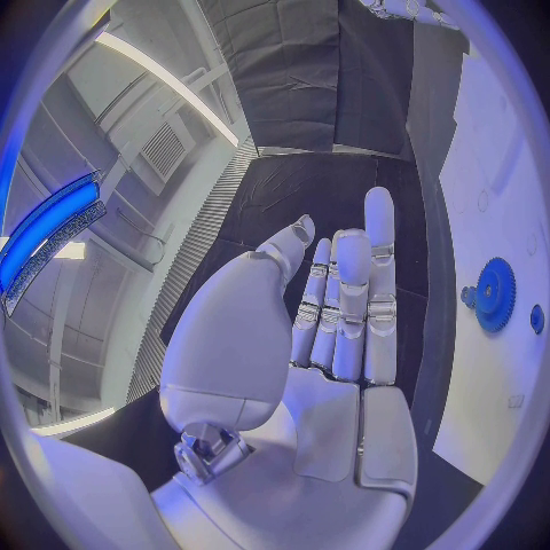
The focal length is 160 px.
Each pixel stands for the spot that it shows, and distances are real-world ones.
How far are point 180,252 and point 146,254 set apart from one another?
2.336 ft

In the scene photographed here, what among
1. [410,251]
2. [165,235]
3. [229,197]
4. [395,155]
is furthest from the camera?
[165,235]

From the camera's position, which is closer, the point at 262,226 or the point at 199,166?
the point at 262,226

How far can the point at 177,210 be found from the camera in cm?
143.1

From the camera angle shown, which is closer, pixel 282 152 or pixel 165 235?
pixel 282 152

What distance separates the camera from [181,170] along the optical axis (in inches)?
60.46

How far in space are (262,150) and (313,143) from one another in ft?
1.422

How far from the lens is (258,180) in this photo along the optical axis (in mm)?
1001

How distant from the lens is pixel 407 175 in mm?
647

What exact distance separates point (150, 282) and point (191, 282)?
2.917ft

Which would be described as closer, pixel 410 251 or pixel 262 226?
pixel 410 251

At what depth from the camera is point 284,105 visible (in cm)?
74.3

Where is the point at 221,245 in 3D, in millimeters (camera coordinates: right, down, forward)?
(-359, -155, 942)

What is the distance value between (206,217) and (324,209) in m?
0.964

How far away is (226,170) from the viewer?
131.3 cm

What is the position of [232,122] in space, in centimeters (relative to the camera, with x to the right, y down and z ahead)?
(-59.1, -157.8, 156.7)

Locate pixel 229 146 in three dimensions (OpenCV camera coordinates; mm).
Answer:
(-533, -1145, 1436)

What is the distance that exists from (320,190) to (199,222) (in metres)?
1.004

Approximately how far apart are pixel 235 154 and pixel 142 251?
1.427 m

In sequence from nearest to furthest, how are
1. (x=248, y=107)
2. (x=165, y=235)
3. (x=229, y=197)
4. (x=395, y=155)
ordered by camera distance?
1. (x=395, y=155)
2. (x=248, y=107)
3. (x=229, y=197)
4. (x=165, y=235)

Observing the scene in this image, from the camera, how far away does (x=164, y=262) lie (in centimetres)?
133.5

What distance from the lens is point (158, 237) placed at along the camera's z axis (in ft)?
4.724

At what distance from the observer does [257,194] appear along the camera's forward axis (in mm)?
960
